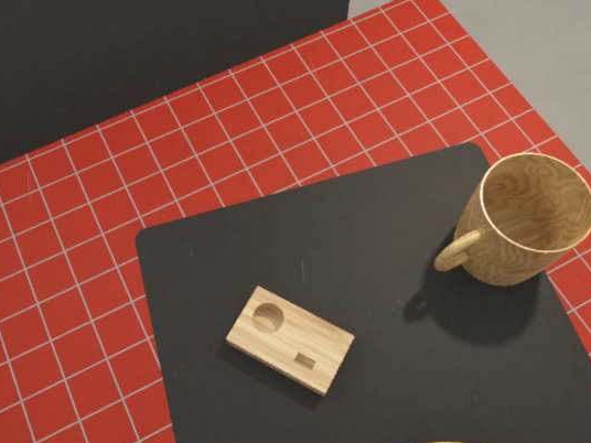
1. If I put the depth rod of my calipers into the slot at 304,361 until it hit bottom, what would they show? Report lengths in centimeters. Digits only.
0.8
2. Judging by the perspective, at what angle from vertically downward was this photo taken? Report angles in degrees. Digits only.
27
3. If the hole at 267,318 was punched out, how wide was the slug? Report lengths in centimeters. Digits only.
3.0
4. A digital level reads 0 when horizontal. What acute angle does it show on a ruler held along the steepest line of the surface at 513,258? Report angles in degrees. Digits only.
89
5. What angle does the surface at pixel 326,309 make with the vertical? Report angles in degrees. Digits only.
90
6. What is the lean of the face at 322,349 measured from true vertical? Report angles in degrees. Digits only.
90
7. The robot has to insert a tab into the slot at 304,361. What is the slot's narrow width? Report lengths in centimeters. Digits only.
1.0
